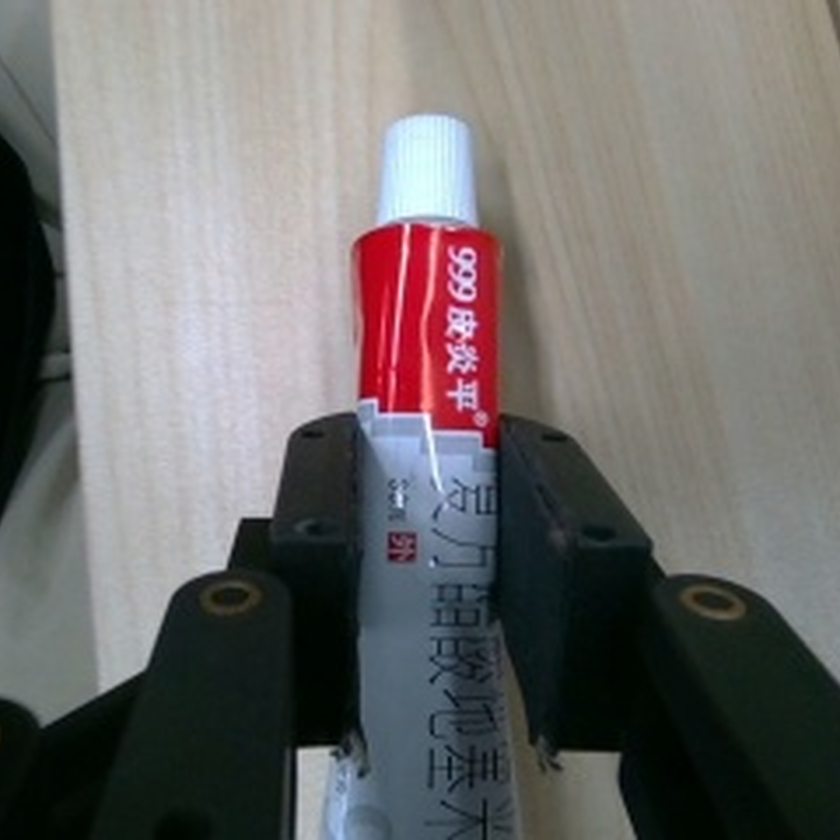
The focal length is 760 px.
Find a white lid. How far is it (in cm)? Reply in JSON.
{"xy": [428, 141], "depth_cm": 9.1}
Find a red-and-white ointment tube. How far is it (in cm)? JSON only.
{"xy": [425, 778], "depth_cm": 8.0}
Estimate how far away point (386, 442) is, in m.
0.086
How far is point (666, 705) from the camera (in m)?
0.061
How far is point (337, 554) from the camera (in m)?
0.071
